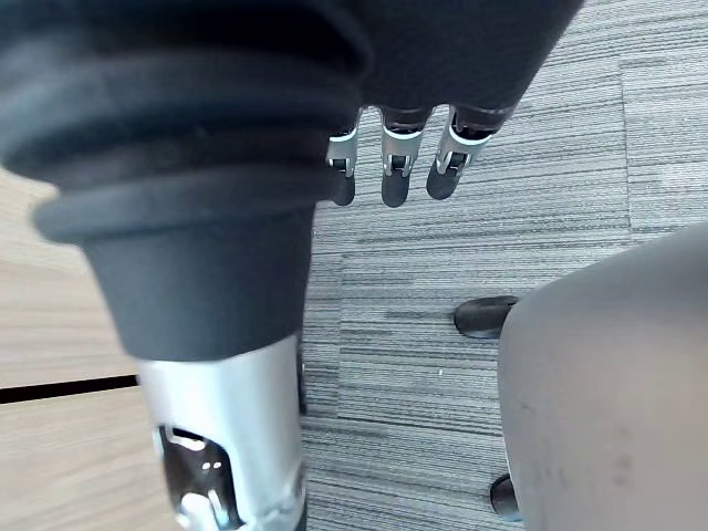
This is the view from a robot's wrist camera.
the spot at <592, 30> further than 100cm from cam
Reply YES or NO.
NO

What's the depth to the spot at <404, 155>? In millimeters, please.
154mm

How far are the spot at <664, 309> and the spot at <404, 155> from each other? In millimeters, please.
128mm

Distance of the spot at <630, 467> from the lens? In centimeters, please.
13.0cm

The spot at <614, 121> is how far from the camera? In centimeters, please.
54.9cm

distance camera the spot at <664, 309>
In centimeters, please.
13.6cm

